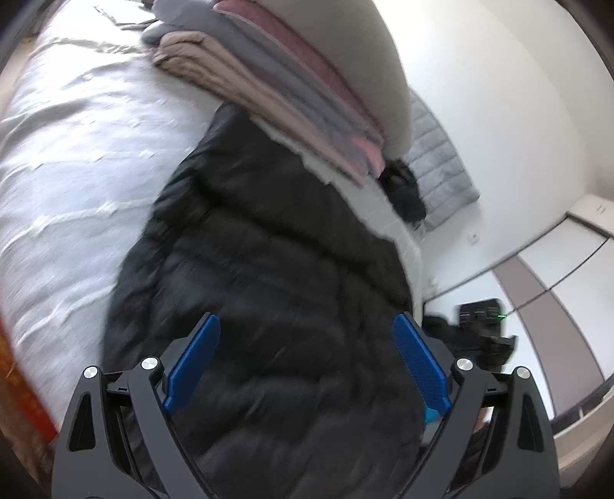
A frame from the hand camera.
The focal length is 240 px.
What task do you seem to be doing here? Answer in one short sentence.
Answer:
I seem to be folding a garment laid out on a bed.
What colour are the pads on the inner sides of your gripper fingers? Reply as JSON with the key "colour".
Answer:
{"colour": "blue"}
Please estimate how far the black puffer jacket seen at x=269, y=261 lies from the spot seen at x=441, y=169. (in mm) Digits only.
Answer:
1822
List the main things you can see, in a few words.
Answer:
Black garment, silvery bedspread, stacked folded fabrics, pillow, quilted headboard, white wall, gripper fingers
